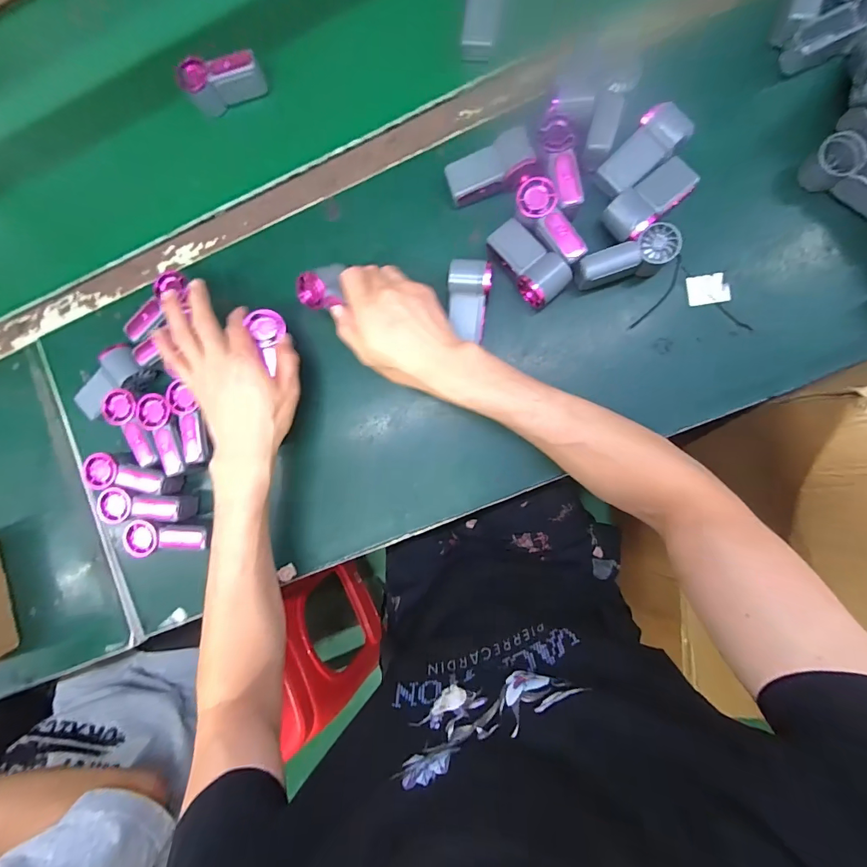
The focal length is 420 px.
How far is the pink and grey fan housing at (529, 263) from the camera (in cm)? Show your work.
Opposite edges: (499, 227), (557, 296)
Physical size ≈ 9.6 cm
Apparent size = √((557 − 499)² + (296 − 227)²) = 90 px
Depth = focal length × physical size ÷ apparent size = 420 × 9.6 ÷ 90 = 44.8 cm
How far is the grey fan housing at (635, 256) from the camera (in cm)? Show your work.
Opposite edges: (576, 285), (682, 235)
Physical size ≈ 12.1 cm
Apparent size = √((682 − 576)² + (285 − 235)²) = 117 px
Depth = focal length × physical size ÷ apparent size = 420 × 12.1 ÷ 117 = 43.4 cm
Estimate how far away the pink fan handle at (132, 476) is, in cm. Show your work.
Opposite edges: (82, 473), (183, 479)
Physical size ≈ 11.7 cm
Apparent size = √((183 − 82)² + (479 − 473)²) = 101 px
Depth = focal length × physical size ÷ apparent size = 420 × 11.7 ÷ 101 = 48.7 cm
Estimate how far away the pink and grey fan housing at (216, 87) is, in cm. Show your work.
Opposite edges: (185, 93), (258, 61)
Physical size ≈ 9.3 cm
Apparent size = √((258 − 185)² + (93 − 61)²) = 80 px
Depth = focal length × physical size ÷ apparent size = 420 × 9.3 ÷ 80 = 48.8 cm
